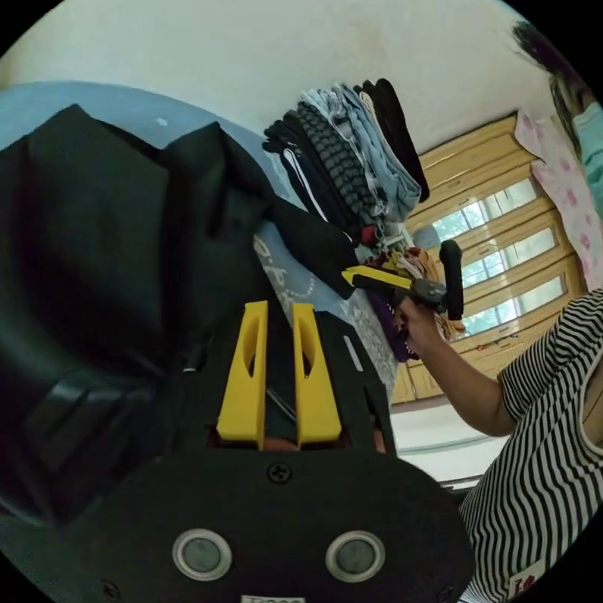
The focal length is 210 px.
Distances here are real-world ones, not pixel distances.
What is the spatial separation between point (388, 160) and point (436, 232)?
5.133ft

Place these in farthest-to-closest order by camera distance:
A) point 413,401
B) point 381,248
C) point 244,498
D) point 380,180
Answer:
point 413,401, point 381,248, point 380,180, point 244,498

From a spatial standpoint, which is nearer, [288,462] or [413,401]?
[288,462]

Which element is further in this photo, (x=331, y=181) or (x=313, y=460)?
(x=331, y=181)

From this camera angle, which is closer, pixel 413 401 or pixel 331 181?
pixel 331 181

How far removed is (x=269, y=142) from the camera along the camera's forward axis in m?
0.645

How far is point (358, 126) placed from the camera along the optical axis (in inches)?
19.47

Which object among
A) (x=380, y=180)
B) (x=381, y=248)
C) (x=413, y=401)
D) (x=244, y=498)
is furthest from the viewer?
(x=413, y=401)

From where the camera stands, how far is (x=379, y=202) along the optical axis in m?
0.580

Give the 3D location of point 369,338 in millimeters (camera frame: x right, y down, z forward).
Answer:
(251, 132, 763)

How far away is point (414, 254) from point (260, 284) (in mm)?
908

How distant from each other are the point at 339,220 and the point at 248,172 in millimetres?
359

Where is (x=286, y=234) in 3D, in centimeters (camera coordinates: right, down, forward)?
(-3.3, -15.9, 49.4)

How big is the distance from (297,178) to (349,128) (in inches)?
9.32

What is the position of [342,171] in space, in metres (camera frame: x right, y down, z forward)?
(0.129, -0.388, 0.574)

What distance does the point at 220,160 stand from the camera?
32.1cm

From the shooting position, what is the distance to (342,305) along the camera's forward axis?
65.7cm

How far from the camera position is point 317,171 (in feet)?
1.983

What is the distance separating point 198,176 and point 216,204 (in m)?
0.058

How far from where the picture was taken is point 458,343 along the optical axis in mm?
1872

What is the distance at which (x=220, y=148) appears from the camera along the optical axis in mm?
312

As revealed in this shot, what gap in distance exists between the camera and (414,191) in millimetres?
519

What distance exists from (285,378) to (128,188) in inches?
13.10
